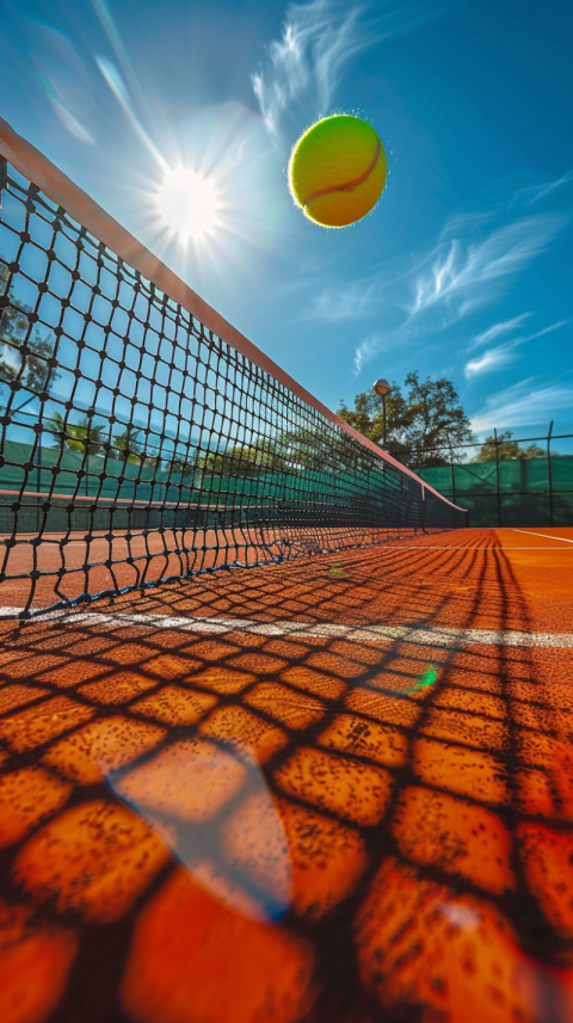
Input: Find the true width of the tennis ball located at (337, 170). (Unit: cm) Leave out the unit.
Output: 6.7
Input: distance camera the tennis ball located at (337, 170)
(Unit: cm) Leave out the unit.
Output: 30.5
